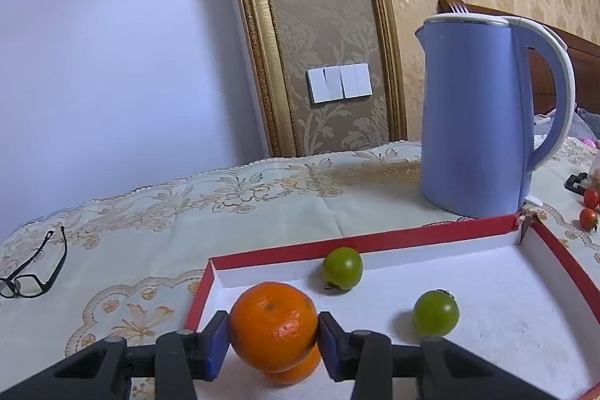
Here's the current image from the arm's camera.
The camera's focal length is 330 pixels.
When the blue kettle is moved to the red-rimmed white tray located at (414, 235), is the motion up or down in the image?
down
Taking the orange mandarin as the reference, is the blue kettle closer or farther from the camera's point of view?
farther
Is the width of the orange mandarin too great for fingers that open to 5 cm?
no
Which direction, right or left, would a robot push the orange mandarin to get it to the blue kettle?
right
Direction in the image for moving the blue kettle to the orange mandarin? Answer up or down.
down
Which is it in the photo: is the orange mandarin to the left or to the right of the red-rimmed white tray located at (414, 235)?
left
